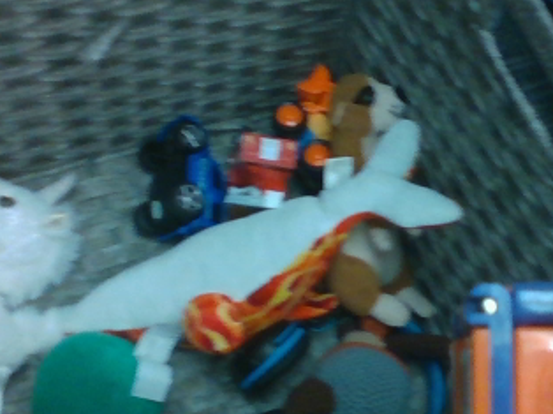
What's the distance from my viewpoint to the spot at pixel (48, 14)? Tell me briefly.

The spot at pixel (48, 14) is at a depth of 81.3 centimetres.

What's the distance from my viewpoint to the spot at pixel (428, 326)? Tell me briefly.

The spot at pixel (428, 326) is at a depth of 103.5 centimetres.

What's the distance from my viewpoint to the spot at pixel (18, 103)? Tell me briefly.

The spot at pixel (18, 103) is at a depth of 91.0 centimetres.

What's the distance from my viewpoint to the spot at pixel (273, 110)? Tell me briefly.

The spot at pixel (273, 110) is at a depth of 111.6 centimetres.

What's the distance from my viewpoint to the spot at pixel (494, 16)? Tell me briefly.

The spot at pixel (494, 16) is at a depth of 77.1 centimetres.

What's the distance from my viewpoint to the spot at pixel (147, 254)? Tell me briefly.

The spot at pixel (147, 254) is at a depth of 102.8 centimetres.

